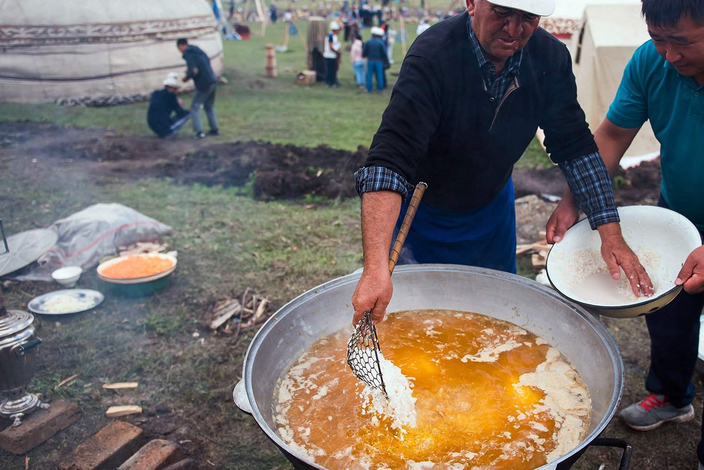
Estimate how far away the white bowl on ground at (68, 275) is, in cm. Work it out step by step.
Edge pixels: (51, 275), (81, 275)
True size ≈ 23.9 cm
Apparent size = 81 - 51 = 30 px
Focal length ≈ 540 px
Distance = focal length * true size / apparent size = 540 * 23.9 / 30 = 430.2 cm
